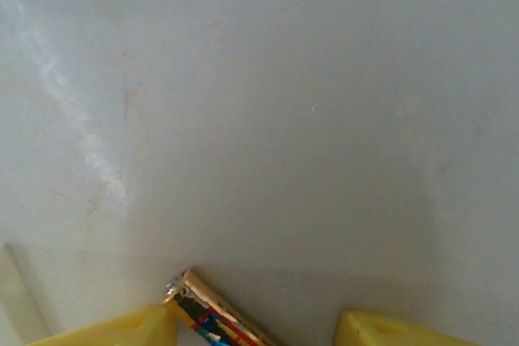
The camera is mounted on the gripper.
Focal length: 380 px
<question>What distance lies between the battery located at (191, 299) and the tips of the gripper? (in inches)</question>
<answer>0.8</answer>
